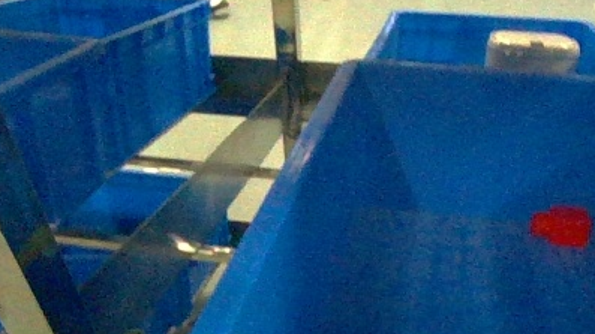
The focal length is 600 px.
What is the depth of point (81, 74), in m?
0.67
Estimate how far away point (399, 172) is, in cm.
67.2
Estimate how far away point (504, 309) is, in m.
0.56
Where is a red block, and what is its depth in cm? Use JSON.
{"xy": [561, 225], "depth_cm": 63.6}
